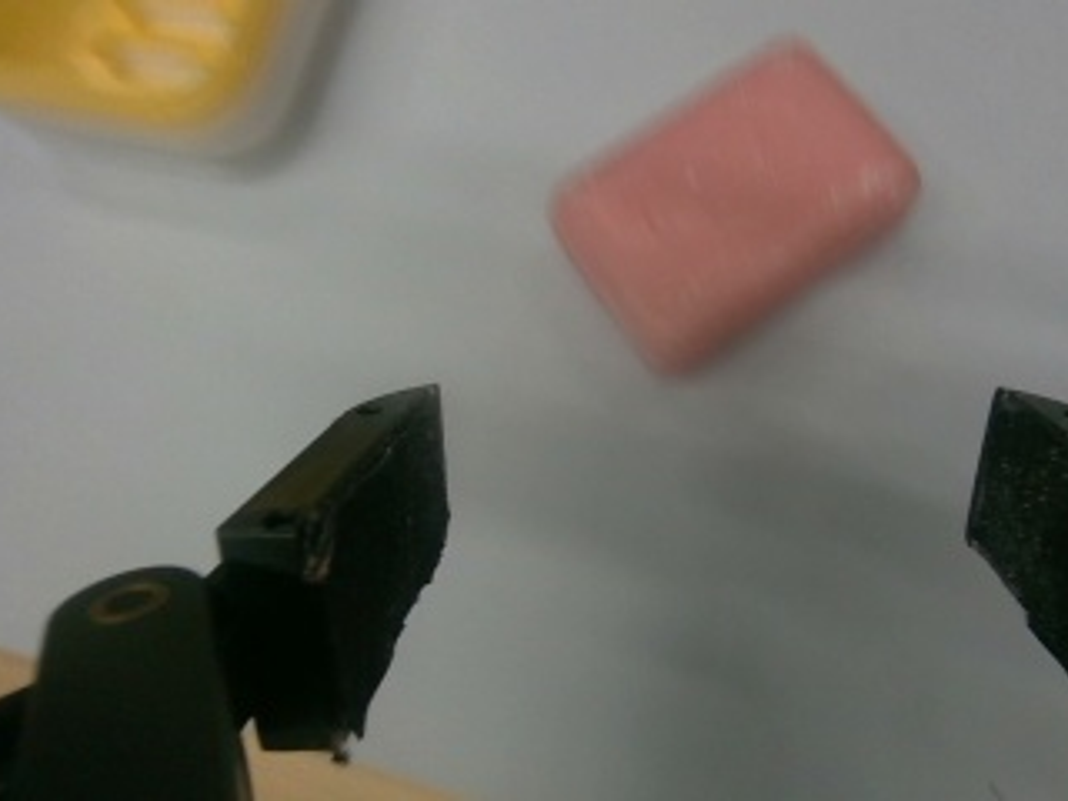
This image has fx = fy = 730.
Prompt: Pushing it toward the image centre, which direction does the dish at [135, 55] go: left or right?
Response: right

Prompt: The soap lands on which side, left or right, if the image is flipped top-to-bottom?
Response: right

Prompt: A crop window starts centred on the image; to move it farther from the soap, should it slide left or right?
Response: left

